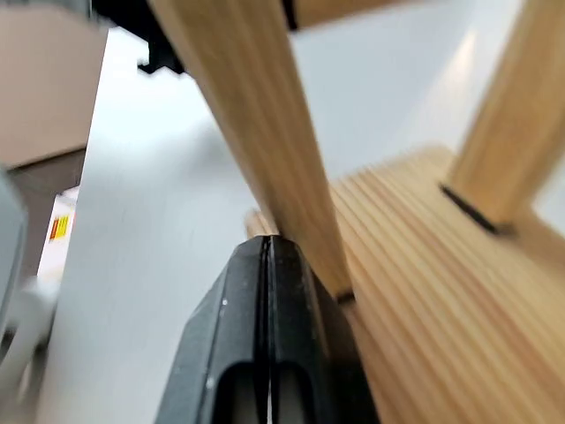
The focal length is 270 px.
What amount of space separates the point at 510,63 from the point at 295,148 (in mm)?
109

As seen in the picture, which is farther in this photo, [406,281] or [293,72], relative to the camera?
[406,281]

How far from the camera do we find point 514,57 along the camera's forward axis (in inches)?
4.25

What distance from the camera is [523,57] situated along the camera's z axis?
105 mm

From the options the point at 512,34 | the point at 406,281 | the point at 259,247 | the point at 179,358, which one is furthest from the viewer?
the point at 406,281

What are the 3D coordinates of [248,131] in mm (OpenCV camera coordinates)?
(-7, -25, 71)

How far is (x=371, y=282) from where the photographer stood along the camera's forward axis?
0.438 feet

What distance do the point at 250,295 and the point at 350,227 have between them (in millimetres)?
108

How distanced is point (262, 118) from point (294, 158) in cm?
1.4

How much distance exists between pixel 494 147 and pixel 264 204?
0.123 metres

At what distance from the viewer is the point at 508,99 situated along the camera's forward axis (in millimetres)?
117

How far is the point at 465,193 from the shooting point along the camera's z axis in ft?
0.491

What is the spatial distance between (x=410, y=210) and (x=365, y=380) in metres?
0.130

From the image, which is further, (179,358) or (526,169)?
(526,169)

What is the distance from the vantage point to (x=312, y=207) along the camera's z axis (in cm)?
9.0

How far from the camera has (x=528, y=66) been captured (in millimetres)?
105

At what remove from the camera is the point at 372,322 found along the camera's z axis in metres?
0.121

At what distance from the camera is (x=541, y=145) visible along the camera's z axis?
115 millimetres

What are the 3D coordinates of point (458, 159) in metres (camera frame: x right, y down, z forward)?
(0.101, -0.037, 0.148)

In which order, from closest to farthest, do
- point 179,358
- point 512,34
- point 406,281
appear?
1. point 179,358
2. point 512,34
3. point 406,281

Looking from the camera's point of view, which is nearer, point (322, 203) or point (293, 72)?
point (293, 72)

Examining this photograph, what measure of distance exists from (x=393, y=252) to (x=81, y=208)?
0.246 metres

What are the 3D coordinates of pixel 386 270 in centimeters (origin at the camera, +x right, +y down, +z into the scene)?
(6.0, 2.4, 14.5)
